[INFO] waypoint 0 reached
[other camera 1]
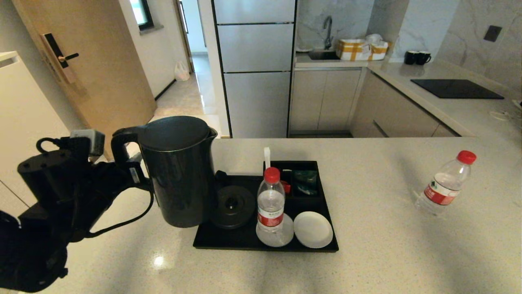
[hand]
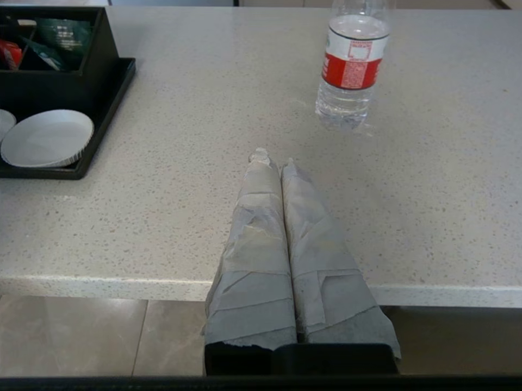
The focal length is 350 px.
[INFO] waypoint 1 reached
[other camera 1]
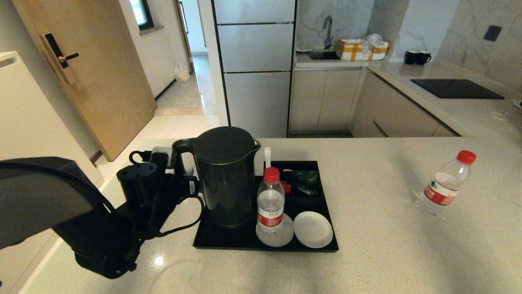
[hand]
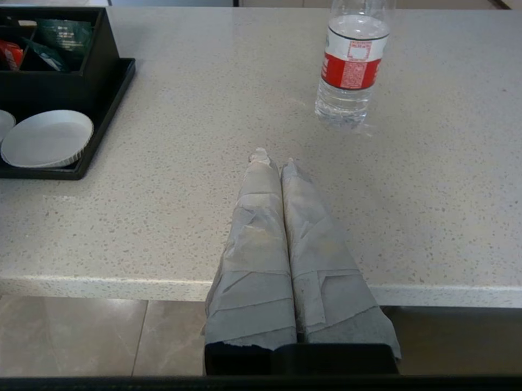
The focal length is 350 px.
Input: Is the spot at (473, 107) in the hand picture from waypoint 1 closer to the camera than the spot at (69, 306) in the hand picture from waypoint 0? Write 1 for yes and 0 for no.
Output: 1
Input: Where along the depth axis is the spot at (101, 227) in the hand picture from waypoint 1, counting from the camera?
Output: 318 mm
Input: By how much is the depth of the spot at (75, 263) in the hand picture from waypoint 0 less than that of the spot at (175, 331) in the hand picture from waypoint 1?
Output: 685 mm
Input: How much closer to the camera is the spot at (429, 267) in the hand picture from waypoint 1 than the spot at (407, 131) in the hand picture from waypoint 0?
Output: 115 mm
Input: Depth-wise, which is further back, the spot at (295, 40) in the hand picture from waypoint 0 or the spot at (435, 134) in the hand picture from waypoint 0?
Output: the spot at (295, 40) in the hand picture from waypoint 0
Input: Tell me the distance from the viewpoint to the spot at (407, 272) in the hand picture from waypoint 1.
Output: 313 mm
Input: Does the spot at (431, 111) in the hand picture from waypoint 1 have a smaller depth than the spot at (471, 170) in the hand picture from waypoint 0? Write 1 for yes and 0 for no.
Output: 0
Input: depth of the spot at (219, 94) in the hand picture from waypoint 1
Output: 465 mm
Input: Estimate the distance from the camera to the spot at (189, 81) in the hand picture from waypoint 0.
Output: 481 mm
